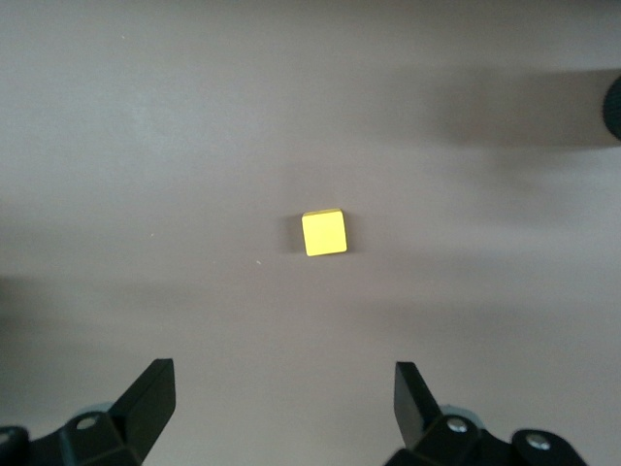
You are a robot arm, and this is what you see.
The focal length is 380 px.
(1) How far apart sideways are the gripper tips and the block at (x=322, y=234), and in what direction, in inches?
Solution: right by 1.0 inches
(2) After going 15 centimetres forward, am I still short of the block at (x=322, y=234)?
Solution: yes
